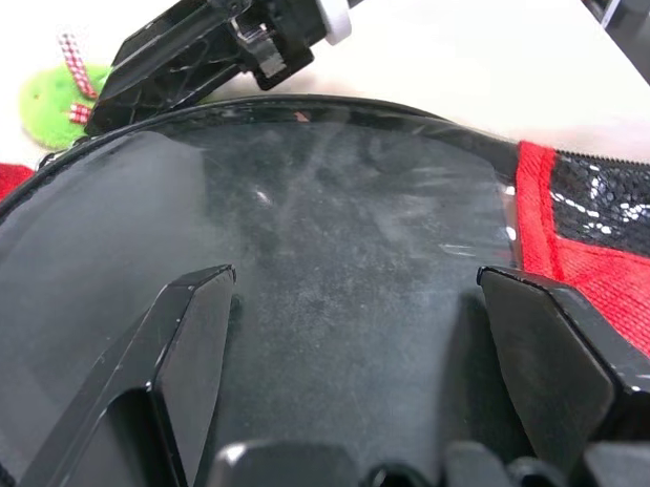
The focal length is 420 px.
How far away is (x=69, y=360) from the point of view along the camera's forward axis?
9.8 centimetres

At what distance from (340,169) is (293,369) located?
7.3 centimetres

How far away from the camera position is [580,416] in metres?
0.06

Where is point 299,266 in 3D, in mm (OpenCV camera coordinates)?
(-7, 7, 120)

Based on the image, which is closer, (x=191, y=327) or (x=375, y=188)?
(x=191, y=327)

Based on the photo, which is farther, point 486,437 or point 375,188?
point 375,188

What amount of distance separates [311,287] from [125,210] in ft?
0.21

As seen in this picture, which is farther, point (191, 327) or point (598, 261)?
point (598, 261)

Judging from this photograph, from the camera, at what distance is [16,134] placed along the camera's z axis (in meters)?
0.18

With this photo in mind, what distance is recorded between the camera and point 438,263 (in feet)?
0.39

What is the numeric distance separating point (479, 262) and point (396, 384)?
4.3cm

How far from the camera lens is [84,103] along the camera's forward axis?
178 millimetres

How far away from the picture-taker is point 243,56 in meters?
0.16

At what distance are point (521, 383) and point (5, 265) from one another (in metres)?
0.13

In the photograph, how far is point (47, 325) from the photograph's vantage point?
0.339 ft

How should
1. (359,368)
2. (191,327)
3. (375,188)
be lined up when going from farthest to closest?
(375,188) > (359,368) > (191,327)

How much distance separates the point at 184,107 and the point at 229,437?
0.13 metres

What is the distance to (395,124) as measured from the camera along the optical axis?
0.516 feet

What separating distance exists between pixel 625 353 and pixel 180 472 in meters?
0.07

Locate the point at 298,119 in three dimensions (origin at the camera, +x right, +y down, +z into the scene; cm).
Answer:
(-1.0, -4.8, 16.0)

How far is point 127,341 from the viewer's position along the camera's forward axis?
0.07 metres

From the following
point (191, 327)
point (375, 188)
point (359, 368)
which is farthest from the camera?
point (375, 188)

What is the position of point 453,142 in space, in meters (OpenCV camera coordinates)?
(0.047, -0.037, 0.151)
